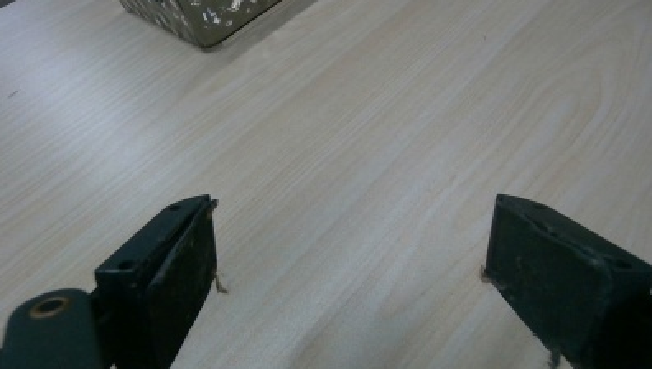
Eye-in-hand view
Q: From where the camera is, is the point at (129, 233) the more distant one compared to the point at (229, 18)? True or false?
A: false
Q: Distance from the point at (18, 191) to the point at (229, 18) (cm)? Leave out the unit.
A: 17.5
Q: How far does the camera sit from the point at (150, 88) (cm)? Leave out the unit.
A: 25.0
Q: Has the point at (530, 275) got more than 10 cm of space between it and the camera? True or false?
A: false
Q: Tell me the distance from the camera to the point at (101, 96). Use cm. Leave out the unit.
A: 25.5
